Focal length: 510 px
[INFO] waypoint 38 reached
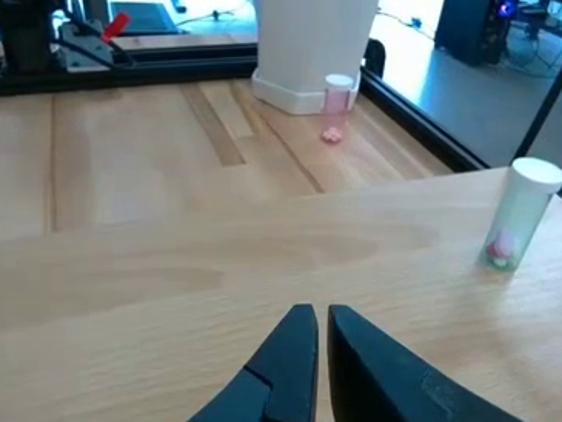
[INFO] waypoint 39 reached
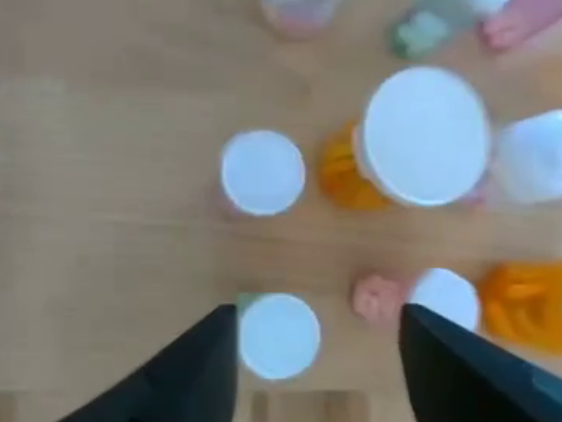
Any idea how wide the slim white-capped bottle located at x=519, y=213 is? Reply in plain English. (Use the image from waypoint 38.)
The slim white-capped bottle located at x=519, y=213 measures 2.4 cm across.

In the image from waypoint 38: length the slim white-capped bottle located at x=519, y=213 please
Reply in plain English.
In real life, the slim white-capped bottle located at x=519, y=213 is about 6.4 cm long.

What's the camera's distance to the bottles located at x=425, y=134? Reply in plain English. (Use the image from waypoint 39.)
The camera sees the bottles located at x=425, y=134 at a depth of 15.4 cm.

